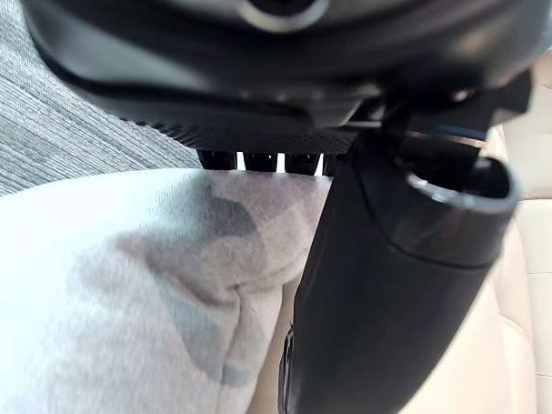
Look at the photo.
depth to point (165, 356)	8.4 centimetres
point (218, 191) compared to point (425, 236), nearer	point (425, 236)
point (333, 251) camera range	6.0 centimetres
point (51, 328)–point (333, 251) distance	8.3 centimetres
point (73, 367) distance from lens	7.2 centimetres
